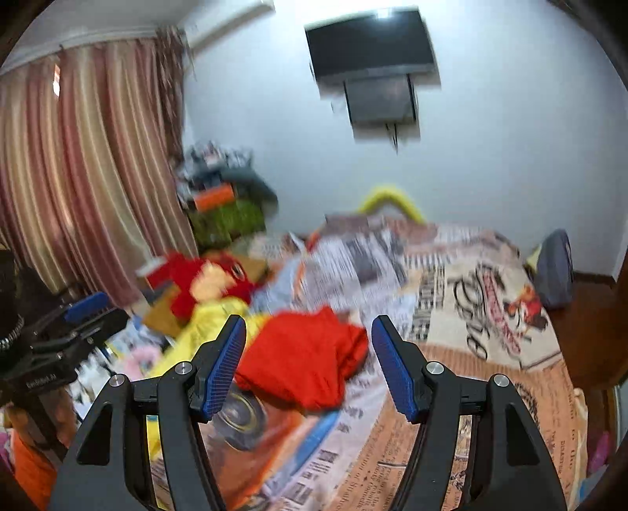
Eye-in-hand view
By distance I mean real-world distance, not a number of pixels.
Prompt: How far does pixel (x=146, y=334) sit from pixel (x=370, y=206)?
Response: 144 cm

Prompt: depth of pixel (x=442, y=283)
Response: 56 cm

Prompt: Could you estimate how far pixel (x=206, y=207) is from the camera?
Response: 149 cm

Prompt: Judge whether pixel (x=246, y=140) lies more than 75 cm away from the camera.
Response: yes

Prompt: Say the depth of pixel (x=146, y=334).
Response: 75 cm

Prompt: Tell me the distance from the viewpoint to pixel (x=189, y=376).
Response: 7 cm

